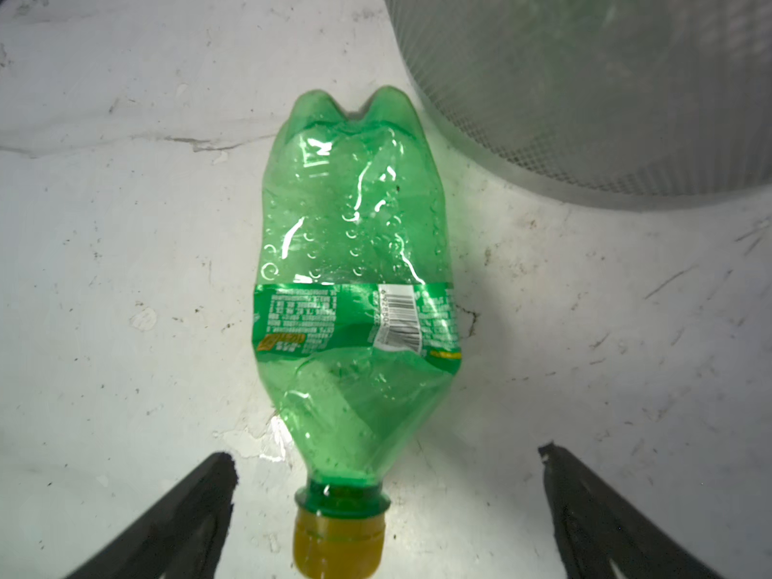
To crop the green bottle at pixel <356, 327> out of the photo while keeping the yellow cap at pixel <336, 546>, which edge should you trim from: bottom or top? top
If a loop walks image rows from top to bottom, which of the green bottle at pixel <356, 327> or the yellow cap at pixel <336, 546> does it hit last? the yellow cap
